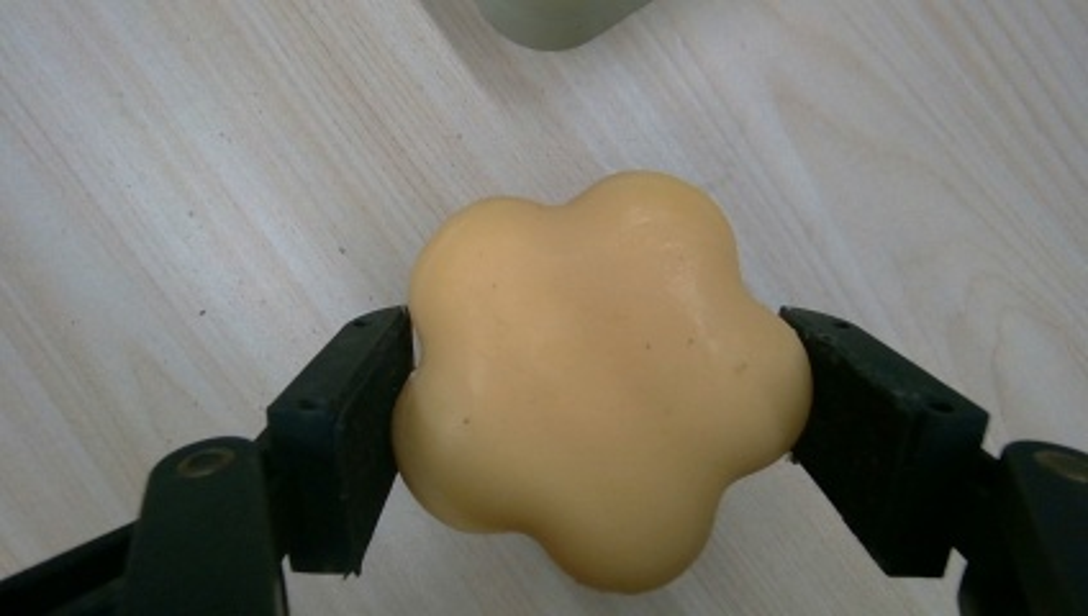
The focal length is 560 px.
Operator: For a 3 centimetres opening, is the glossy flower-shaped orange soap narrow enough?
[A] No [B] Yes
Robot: [A]
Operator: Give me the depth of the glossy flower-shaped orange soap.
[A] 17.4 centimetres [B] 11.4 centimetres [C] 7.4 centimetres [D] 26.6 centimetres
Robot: [C]
